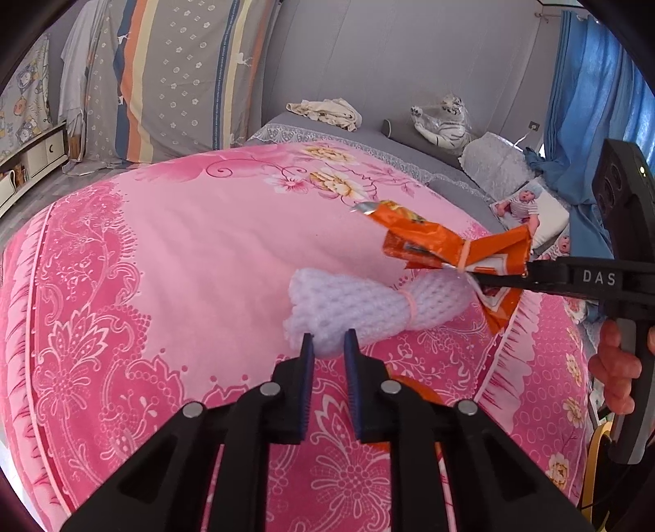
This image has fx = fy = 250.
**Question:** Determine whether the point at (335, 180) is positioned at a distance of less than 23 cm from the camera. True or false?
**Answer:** False.

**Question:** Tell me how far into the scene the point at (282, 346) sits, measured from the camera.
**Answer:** 15.9 cm.

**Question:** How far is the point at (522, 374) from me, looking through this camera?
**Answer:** 18.5 cm.

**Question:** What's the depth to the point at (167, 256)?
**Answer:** 18.2 cm.

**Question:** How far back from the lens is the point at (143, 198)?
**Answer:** 23.0 cm.

